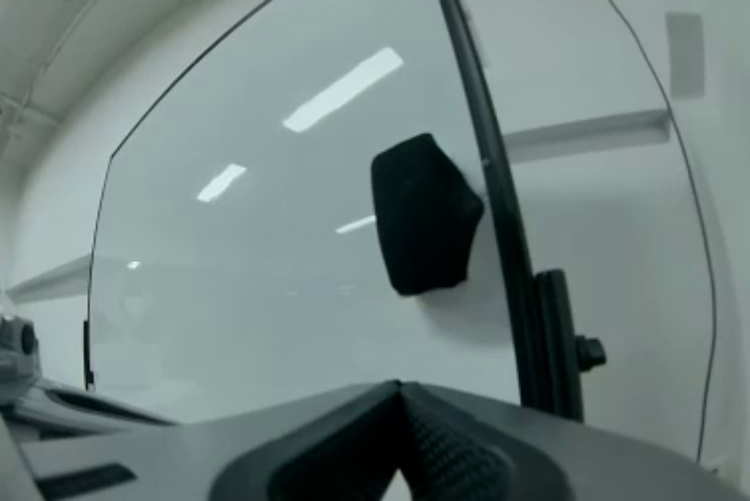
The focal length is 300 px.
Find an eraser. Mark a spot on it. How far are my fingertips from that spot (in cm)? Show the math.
Where the fingertips would meet: pixel (385, 374), depth ≈ 10.7 cm
Eraser: pixel (423, 214), depth ≈ 19.1 cm
Ahead = object depth − fingertip depth = 19.1 − 10.7 = 8.4 cm
Right of the fingertips ≈ 2.0 cm
Down from the fingertips ≈ -6.5 cm
Total distance = √(ahead² + right² + down²) = √(8.4² + 2.0² + (-6.5)²) = 10.8 cm
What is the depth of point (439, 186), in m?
0.190
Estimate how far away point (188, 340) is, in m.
0.350
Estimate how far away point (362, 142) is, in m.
0.279
